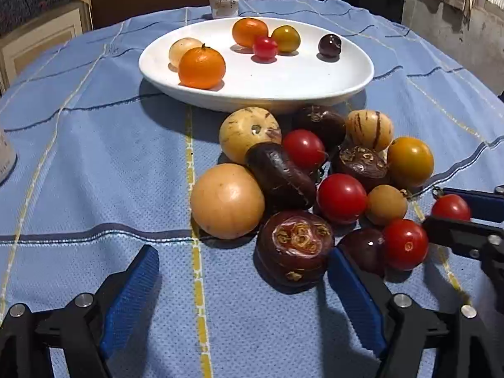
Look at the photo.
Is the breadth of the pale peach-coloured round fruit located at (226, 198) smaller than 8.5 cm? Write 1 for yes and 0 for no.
1
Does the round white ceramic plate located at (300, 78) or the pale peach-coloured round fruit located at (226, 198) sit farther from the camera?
The round white ceramic plate
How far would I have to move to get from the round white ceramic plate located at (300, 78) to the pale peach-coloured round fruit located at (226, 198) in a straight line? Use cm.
18.4 cm
